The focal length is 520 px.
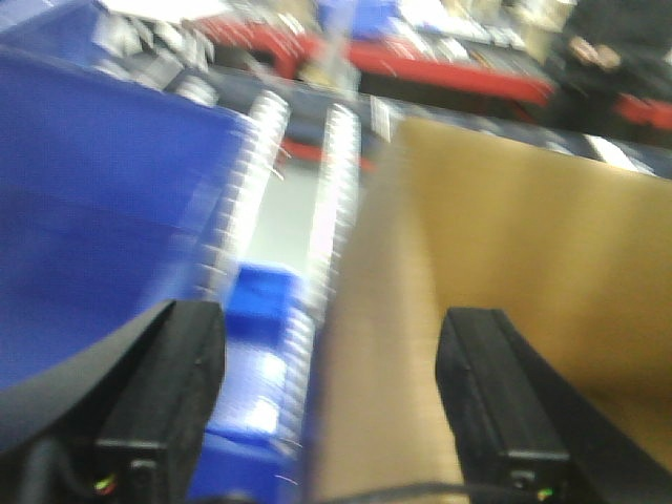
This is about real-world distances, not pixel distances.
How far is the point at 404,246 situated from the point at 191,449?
221 millimetres

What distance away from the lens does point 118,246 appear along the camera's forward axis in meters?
0.61

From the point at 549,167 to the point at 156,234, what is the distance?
0.45 meters

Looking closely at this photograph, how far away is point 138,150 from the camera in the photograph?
60.1cm

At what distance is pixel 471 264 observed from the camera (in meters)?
0.47

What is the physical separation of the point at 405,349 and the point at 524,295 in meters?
0.28

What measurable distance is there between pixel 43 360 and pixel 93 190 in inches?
9.03

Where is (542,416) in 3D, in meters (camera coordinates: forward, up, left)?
(0.084, -0.030, -0.035)

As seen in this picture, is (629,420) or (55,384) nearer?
(55,384)

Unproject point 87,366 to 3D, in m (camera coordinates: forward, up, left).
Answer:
(0.087, -0.023, 0.039)

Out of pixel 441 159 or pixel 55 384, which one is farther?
pixel 441 159

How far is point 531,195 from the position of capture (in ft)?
1.41

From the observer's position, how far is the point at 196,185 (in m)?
0.61

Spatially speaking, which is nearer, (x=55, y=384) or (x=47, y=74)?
(x=55, y=384)

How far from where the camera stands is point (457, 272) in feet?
1.58

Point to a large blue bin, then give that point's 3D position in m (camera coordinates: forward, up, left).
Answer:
(96, 210), at (0.649, 0.024, 0.283)

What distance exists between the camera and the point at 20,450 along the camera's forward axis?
0.206 feet

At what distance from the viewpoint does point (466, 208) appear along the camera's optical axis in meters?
0.44

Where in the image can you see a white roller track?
(327,210)
